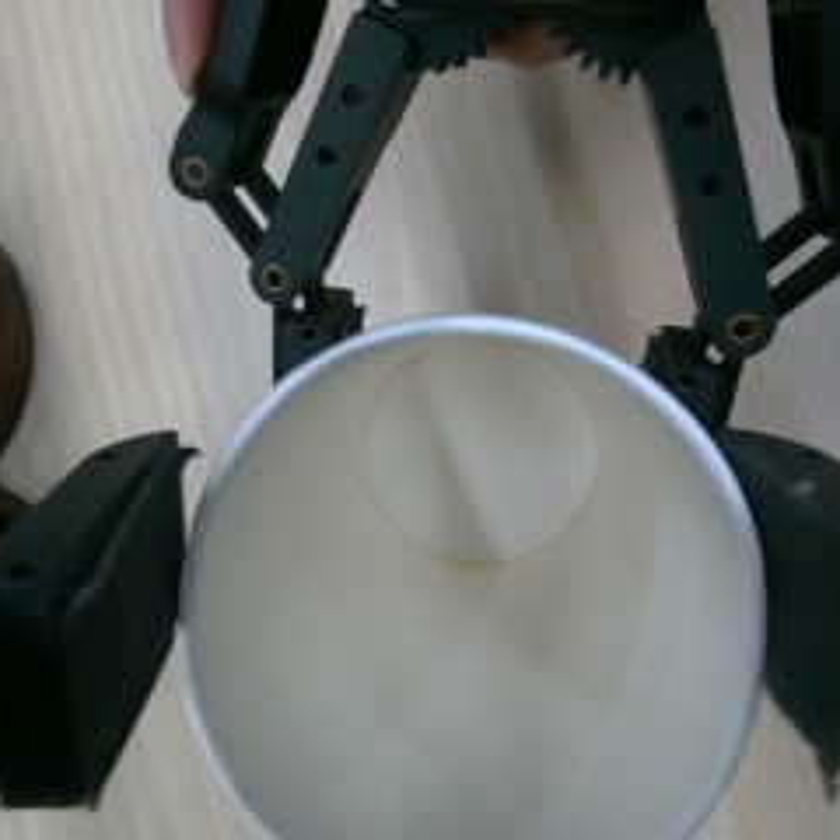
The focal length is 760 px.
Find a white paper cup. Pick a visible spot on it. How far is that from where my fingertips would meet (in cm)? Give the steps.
Where the fingertips would meet: pixel (453, 471), depth ≈ 11.4 cm
White paper cup: pixel (474, 575), depth ≈ 17.6 cm
Ahead = object depth - fingertip depth = 17.6 - 11.4 = 6.2 cm
Right of the fingertips ≈ 1.0 cm
Down from the fingertips ≈ 2.8 cm
Total distance = sqrt(ahead^2 + right^2 + down^2) = sqrt(6.2^2 + 1.0^2 + 2.8^2) = 6.9 cm
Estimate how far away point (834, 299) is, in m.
0.199
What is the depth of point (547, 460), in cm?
17.7
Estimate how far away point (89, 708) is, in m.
0.066
